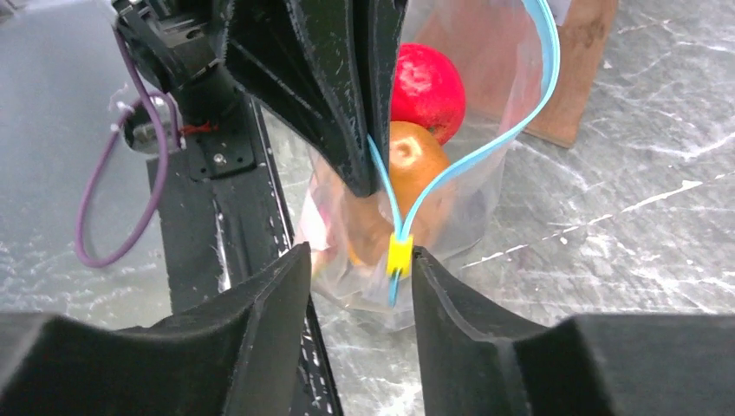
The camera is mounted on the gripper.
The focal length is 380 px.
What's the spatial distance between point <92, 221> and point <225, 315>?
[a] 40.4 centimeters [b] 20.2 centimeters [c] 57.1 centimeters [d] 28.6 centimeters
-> [a]
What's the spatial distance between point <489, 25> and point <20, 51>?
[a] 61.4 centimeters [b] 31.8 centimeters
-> [a]
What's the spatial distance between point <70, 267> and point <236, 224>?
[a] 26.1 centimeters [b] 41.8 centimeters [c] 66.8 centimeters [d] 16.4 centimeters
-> [d]
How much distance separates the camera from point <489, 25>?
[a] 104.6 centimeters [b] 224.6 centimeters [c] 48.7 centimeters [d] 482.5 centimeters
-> [c]
